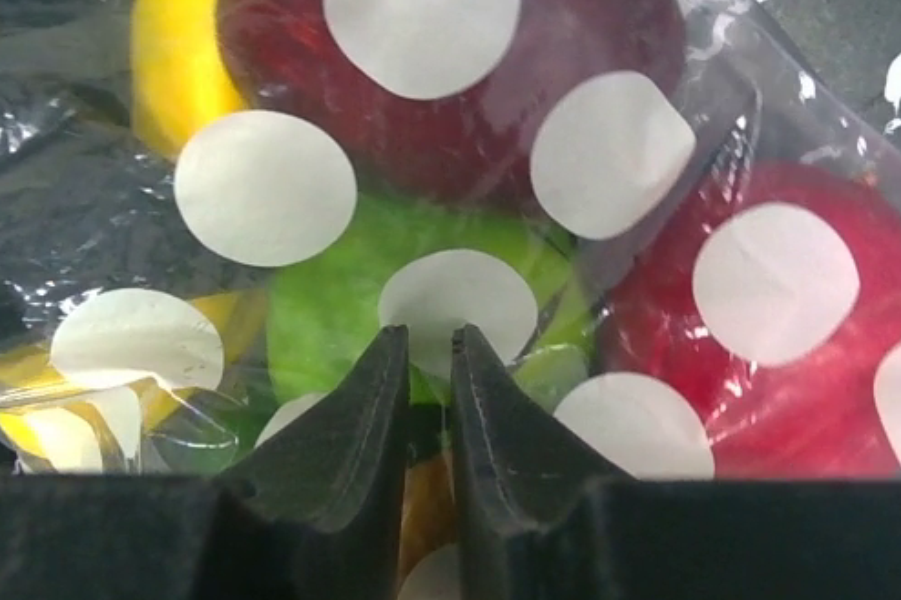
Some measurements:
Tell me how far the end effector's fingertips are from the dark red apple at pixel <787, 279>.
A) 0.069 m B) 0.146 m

A

